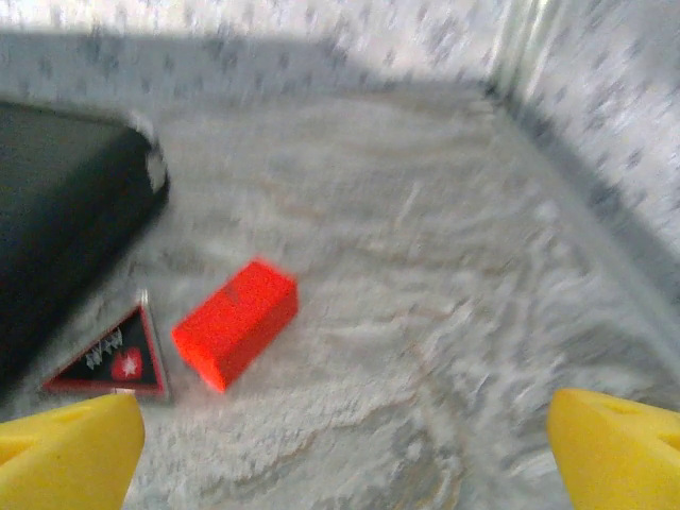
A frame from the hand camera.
If a robot misplaced the black-and-red triangular tag @ <112, 362> onto the small red block @ <235, 322>'s location, which direction in the image fixes it, right or left? left
Scanning this image right to left, as in Arabic, would you reach the small red block @ <235, 322> before or after the centre? after
With columns numbered from the left edge, is the column shift that would bring the black-and-red triangular tag @ <112, 362> to the centre positive or negative? positive
